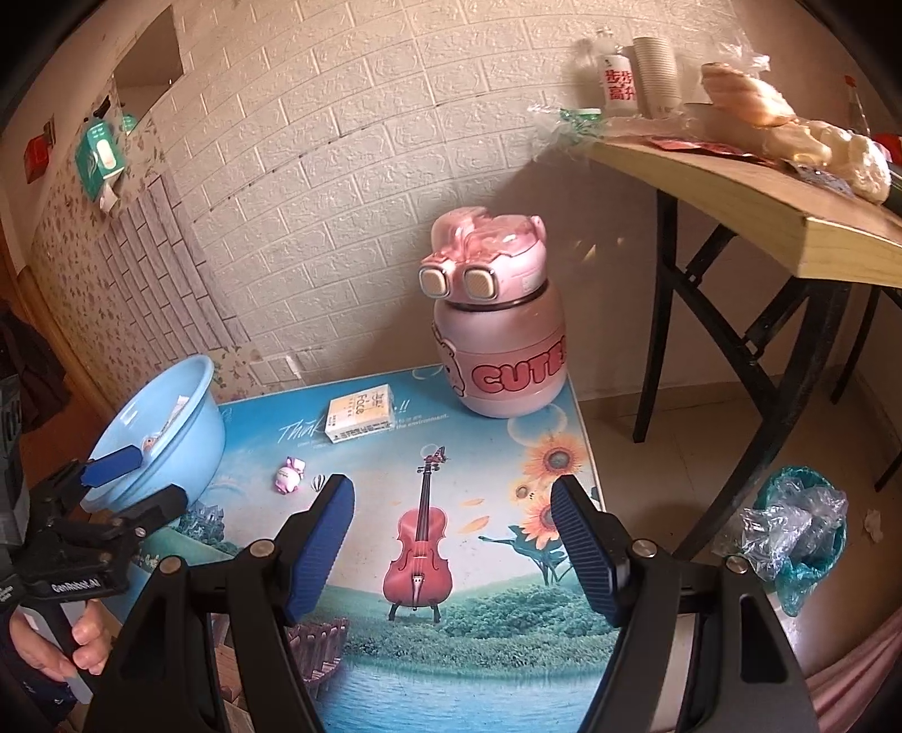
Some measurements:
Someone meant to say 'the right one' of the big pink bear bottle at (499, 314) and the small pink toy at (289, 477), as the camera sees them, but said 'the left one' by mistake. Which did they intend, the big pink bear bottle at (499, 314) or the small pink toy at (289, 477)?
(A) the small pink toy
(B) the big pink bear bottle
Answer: (B)
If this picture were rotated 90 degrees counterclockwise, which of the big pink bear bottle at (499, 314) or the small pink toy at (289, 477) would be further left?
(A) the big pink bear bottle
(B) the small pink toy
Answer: (A)
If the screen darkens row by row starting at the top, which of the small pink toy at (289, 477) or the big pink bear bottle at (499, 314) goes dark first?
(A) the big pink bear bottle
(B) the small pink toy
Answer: (A)
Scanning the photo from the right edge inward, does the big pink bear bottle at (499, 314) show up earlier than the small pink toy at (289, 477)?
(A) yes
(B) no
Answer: (A)
